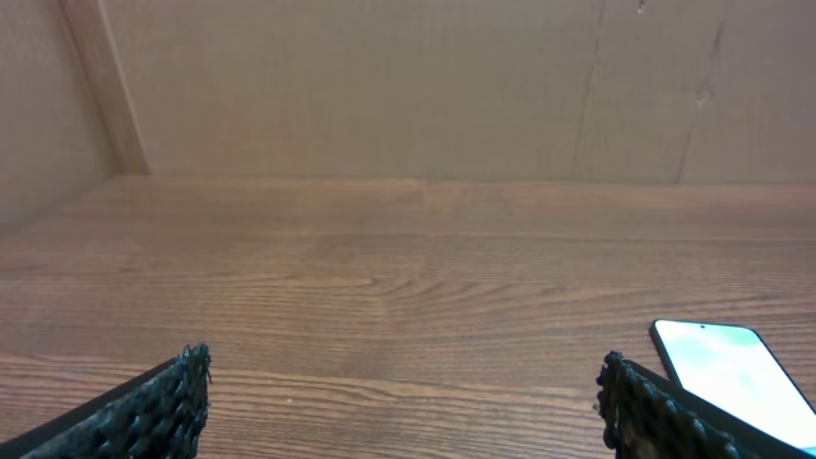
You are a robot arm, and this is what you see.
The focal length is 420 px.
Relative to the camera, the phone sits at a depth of 11.6 inches.
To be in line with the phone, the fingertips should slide 8.9 inches to the right.
